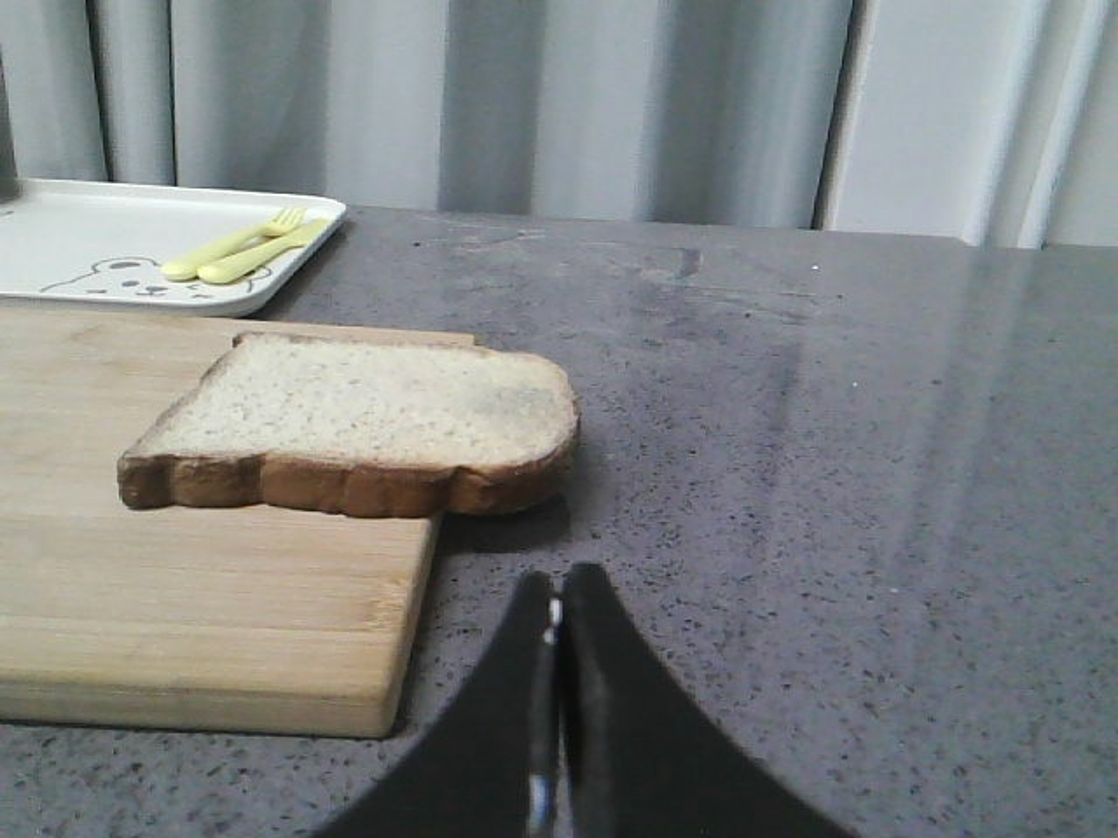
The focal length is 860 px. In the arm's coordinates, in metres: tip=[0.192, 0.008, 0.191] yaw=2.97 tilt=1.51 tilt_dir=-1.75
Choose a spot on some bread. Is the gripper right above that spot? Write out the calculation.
Bread: at (358, 425)
Going straight down, the gripper lands: below the picture
Error right in the picture ≈ -0.067 m
Error up in the picture ≈ 0.166 m
Picture right, in the arm's axes = (cos(yaw), sin(yaw)) = (cos(2.97), sin(2.97)) = (-0.985, 0.171)
Picture up, in the arm's axes = (-sin(yaw), cos(yaw)) = (-0.171, -0.985)
Move = error right · picture right + error up · picture up = -0.067 · (-0.985, 0.171) + 0.166 · (-0.171, -0.985) = (0.038, -0.175) m
New position = tip + move = (0.192, 0.008) + (0.038, -0.175) = (0.230, -0.167) m
Distance to move = √(0.038² + (-0.175)²) = 0.179 m
Lined up (within 0.02 m)? 0.179 ≥ 0.02, so no
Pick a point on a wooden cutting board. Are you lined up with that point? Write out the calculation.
Wooden cutting board: at (194, 596)
Going straight down, the gripper lands: below the picture
Error right in the picture ≈ -0.096 m
Error up in the picture ≈ 0.094 m
Picture right, in the arm's axes = (cos(yaw), sin(yaw)) = (cos(2.97), sin(2.97)) = (-0.985, 0.171)
Picture up, in the arm's axes = (-sin(yaw), cos(yaw)) = (-0.171, -0.985)
Move = error right · picture right + error up · picture up = -0.096 · (-0.985, 0.171) + 0.094 · (-0.171, -0.985) = (0.078, -0.109) m
New position = tip + move = (0.192, 0.008) + (0.078, -0.109) = (0.270, -0.101) m
Distance to move = √(0.078² + (-0.109)²) = 0.134 m
Lined up (within 0.02 m)? 0.134 ≥ 0.02, so no
